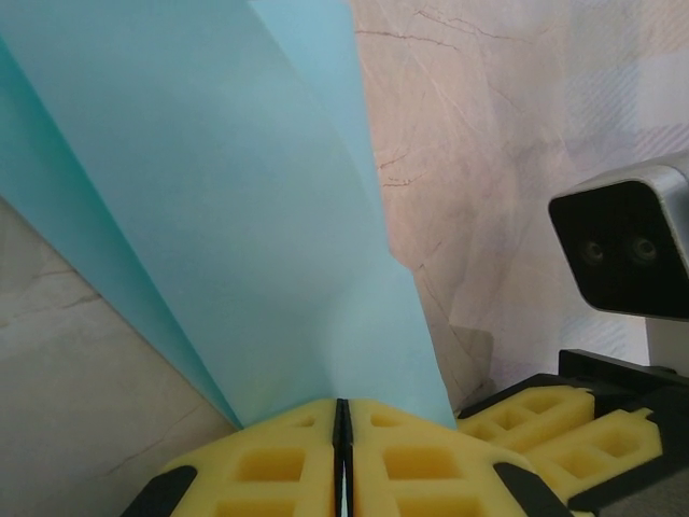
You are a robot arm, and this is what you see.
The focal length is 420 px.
Of the spot at pixel [532, 21] and the light blue sheet located at [238, 215], which sits deeper in the scene?
The spot at pixel [532, 21].
Of the spot at pixel [365, 60] and the spot at pixel [470, 78], which sits deeper in the scene?
The spot at pixel [470, 78].
Of the spot at pixel [557, 26] and the spot at pixel [434, 237], which sits deeper in the scene?
The spot at pixel [557, 26].
Of the spot at pixel [577, 107] and the spot at pixel [240, 261], which sits deeper in the scene?
The spot at pixel [577, 107].
